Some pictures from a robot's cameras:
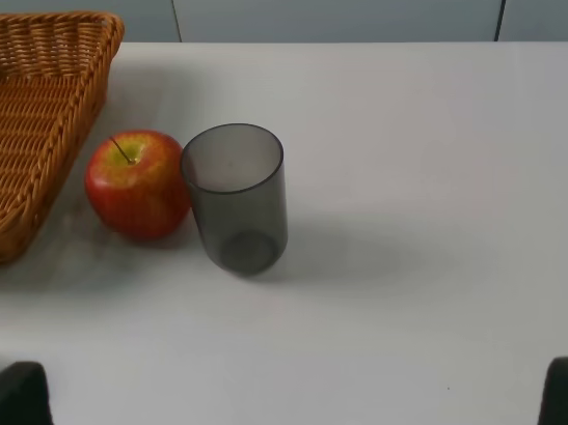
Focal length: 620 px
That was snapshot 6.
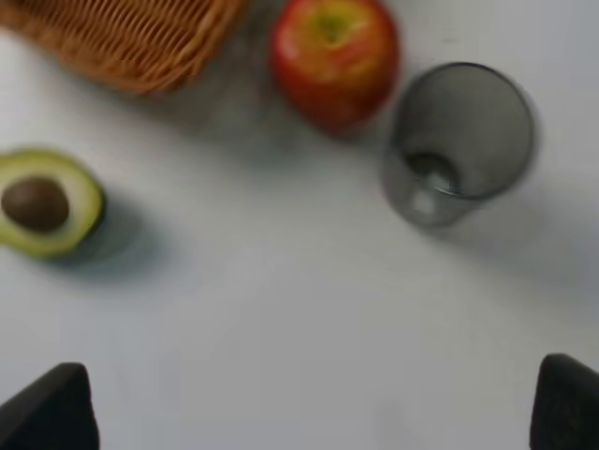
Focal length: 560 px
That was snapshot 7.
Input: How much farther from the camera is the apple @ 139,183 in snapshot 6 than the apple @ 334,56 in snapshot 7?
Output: 0.127 m
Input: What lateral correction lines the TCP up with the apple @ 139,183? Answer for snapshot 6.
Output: left by 0.096 m
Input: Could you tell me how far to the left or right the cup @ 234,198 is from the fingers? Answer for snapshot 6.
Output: left by 0.026 m
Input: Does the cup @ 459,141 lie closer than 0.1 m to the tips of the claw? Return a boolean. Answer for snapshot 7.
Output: false
